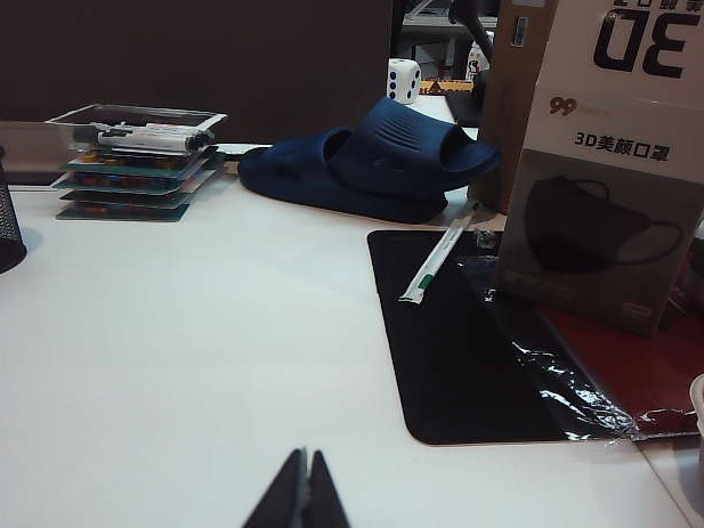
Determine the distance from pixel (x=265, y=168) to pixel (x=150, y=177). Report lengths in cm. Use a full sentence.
distance from pixel (x=265, y=168) to pixel (x=150, y=177) is roughly 13 centimetres
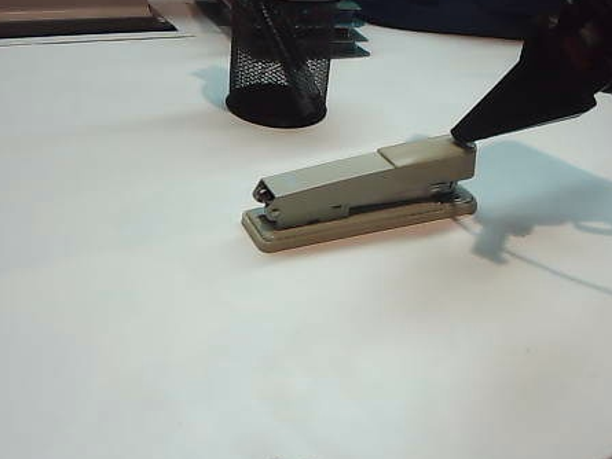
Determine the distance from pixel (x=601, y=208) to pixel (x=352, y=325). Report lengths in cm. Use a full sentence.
distance from pixel (x=601, y=208) to pixel (x=352, y=325) is roughly 24 centimetres
